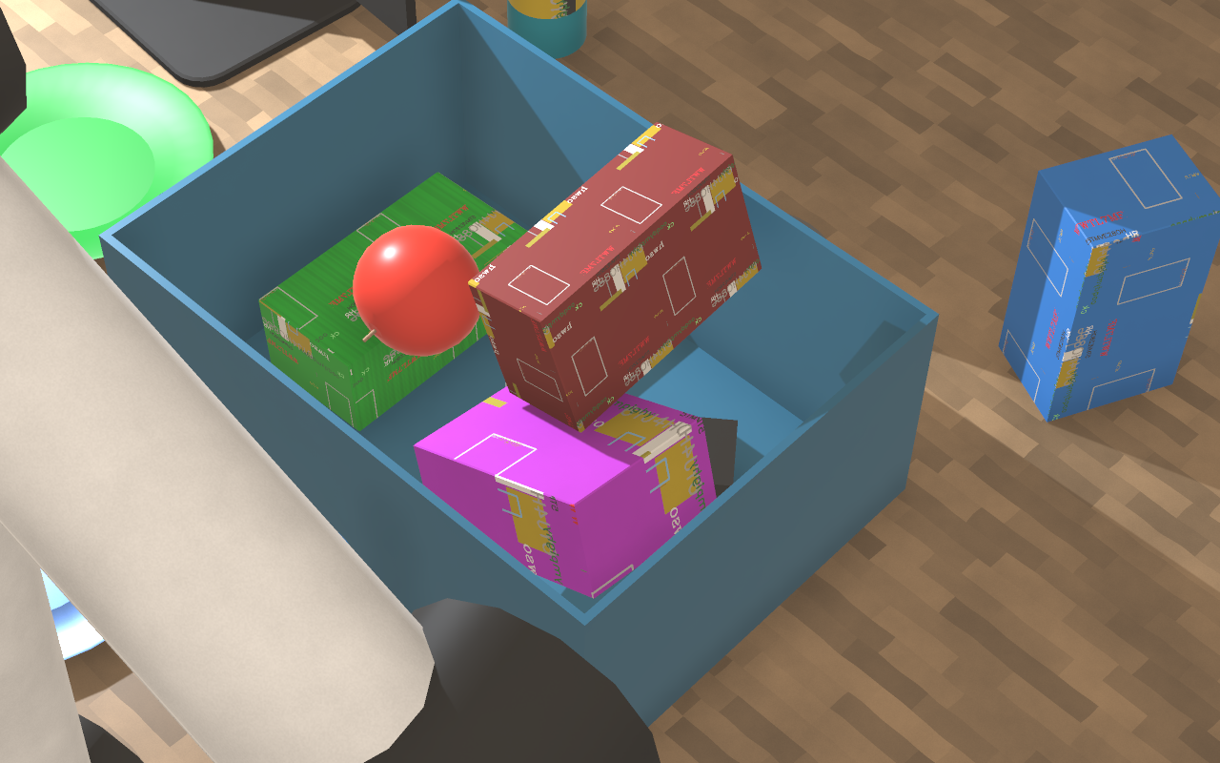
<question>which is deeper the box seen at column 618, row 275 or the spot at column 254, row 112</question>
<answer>the spot at column 254, row 112</answer>
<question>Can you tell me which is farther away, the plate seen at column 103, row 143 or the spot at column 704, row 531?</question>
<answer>the plate seen at column 103, row 143</answer>
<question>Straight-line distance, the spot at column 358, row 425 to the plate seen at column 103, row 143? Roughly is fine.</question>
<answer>0.3 m</answer>
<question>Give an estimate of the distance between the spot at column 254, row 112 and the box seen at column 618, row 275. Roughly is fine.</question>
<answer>0.5 m</answer>
